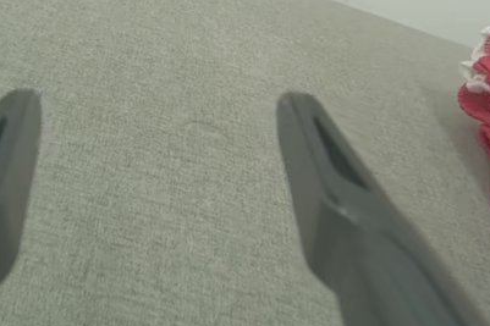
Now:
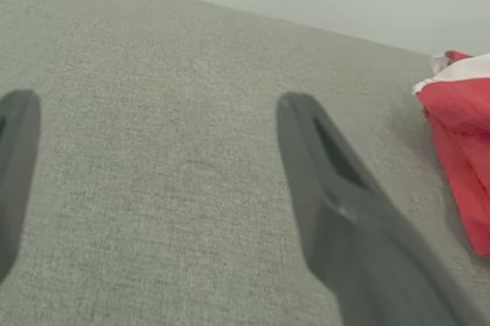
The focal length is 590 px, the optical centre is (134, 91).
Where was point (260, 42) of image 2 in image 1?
[274, 5]
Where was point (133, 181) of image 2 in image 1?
[136, 136]
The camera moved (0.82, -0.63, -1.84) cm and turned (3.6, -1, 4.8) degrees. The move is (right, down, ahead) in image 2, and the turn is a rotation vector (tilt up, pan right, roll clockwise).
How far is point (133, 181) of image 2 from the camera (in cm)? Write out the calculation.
Match in image 1: (136, 136)
Lens distortion: small
Without the rotation = (136, 136) rotated by (-3.6, 1, -4.8) degrees = (152, 173)
Shift in x = 152 − 133 = 19 px
Pixels from centre = 152 − 134 = 18 px
Depth = (focal length × move right − pixels from centre × move ahead) / shift = (590 × 0.82 − 18 × (-1.84)) / 19 = (483.8 − (-33.12)) / 19 = 516.92 / 19 = 27.2 cm
